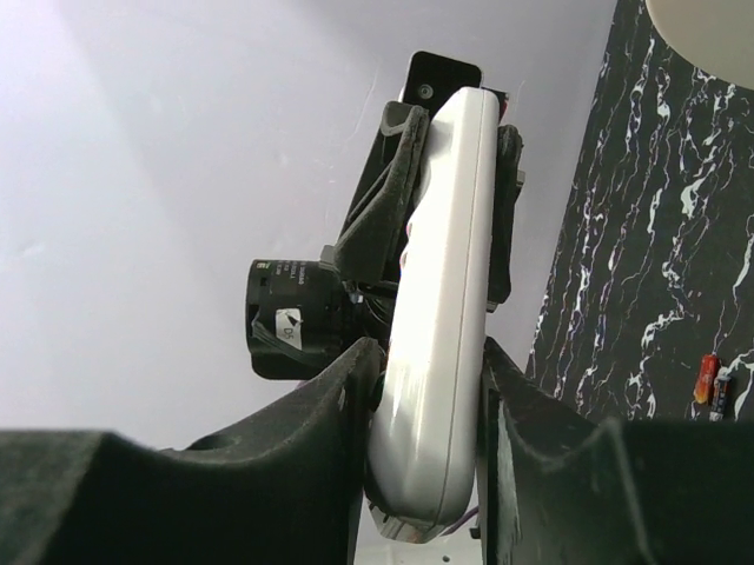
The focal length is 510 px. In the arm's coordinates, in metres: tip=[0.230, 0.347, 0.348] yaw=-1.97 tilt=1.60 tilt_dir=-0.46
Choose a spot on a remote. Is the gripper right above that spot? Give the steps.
Remote: pixel (444, 296)
Going straight down, the gripper lands: right of the image
Error right in the image ≈ 0.035 m (measured parallel to the ground, though from here the point appears left of the landing spot)
Error up in the image ≈ -0.013 m
Image right, in the arm's axes = (cos(yaw), sin(yaw)) = (cos(-1.97), sin(-1.97)) = (-0.389, -0.921)
Image up, in the arm's axes = (-sin(yaw), cos(yaw)) = (0.921, -0.389)
Move = error right · image right + error up · image up = 0.035 · (-0.389, -0.921) + (-0.013) · (0.921, -0.389) = (-0.026, -0.027) m
Goal = tip + move = (0.230, 0.347) + (-0.026, -0.027) = (0.204, 0.320) m
Distance to move = √((-0.026)² + (-0.027)²) = 0.037 m
Lined up (within 0.02 m)? 0.037 ≥ 0.02, so no
